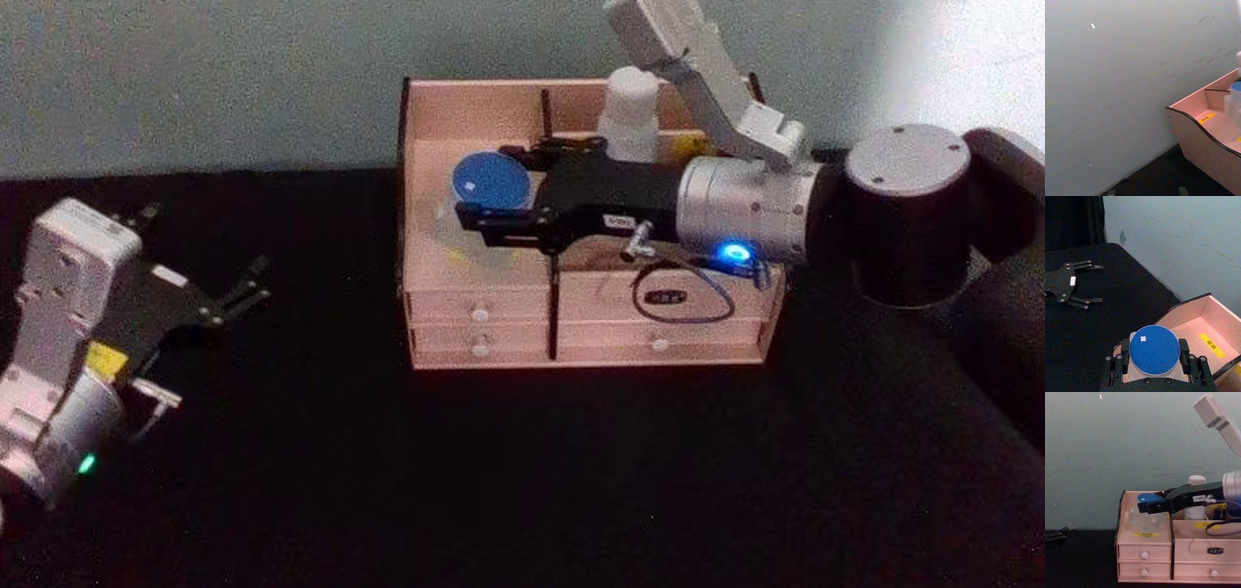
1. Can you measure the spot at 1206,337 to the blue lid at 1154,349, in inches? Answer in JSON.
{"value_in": 6.6}
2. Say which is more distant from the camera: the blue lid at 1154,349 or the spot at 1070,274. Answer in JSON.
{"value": "spot at 1070,274"}
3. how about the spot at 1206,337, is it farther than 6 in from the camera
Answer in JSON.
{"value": true}
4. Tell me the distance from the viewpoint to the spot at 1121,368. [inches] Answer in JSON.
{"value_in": 5.0}
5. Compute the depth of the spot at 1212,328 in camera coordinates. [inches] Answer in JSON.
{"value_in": 11.5}
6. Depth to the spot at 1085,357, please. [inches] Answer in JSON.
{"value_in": 12.9}
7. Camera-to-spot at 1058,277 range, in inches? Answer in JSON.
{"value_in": 11.8}
